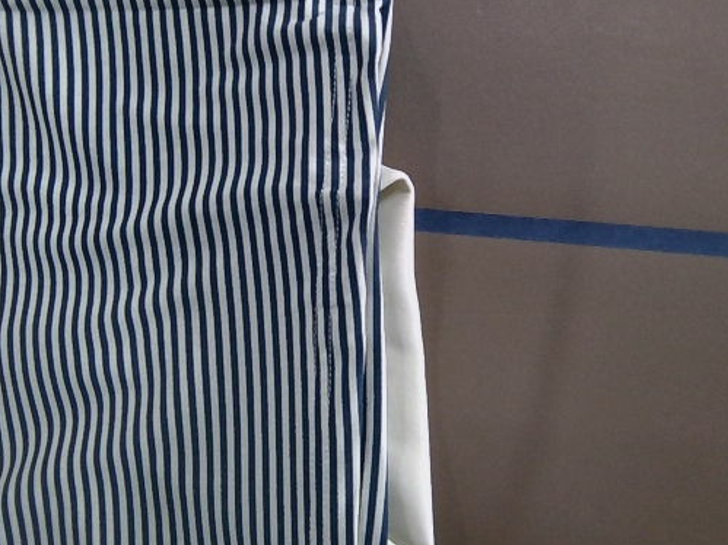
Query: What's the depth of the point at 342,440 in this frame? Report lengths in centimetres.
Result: 27.6 cm
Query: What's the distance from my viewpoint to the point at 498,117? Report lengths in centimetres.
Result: 28.5 cm
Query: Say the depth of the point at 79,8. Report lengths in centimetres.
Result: 28.6 cm
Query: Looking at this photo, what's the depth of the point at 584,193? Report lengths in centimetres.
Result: 28.2 cm
